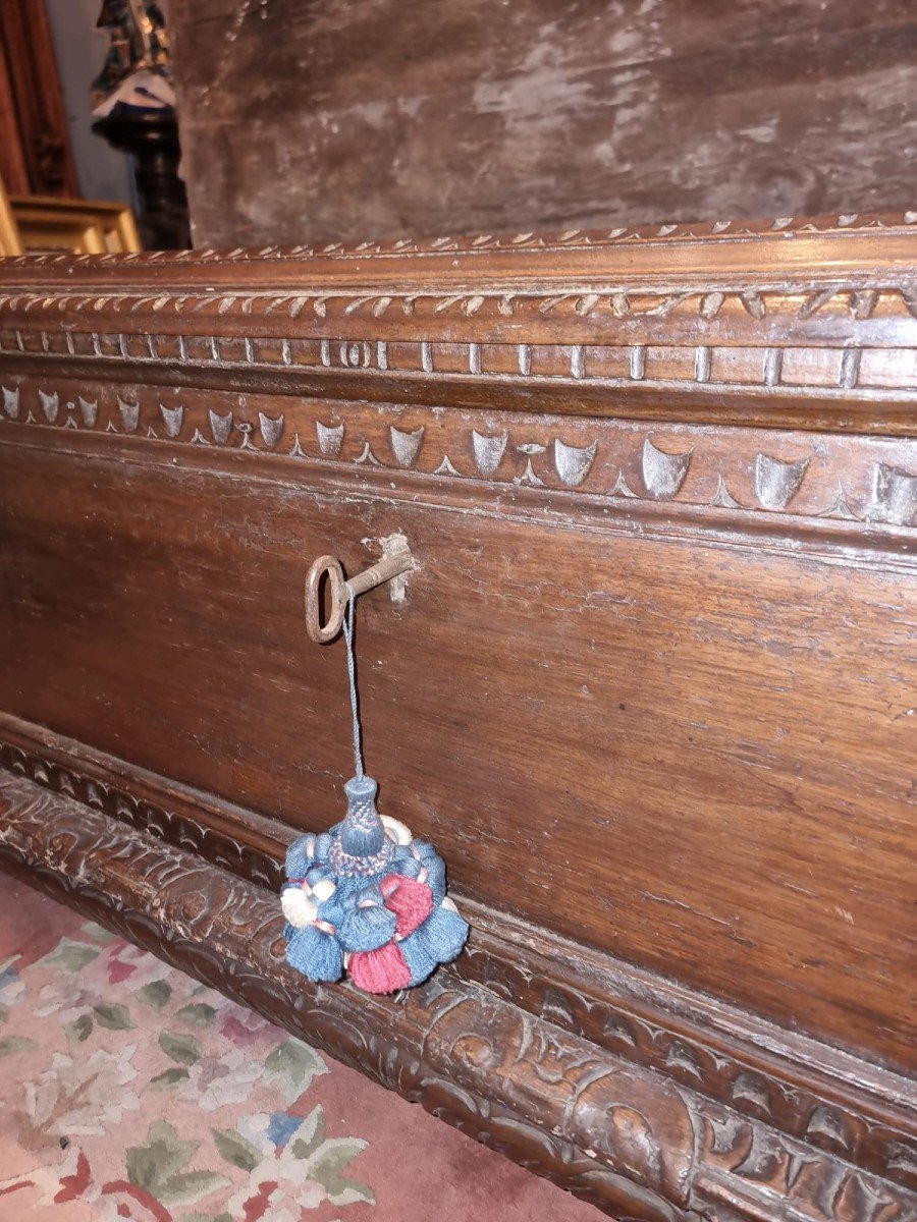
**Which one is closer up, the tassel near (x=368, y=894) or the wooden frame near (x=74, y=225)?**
I'd say the tassel.

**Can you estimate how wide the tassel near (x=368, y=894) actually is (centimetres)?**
It measures about 7.2 centimetres.

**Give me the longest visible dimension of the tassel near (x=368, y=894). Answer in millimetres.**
It's 172 millimetres long.

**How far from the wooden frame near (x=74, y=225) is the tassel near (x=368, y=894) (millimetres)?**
Roughly 898 millimetres.

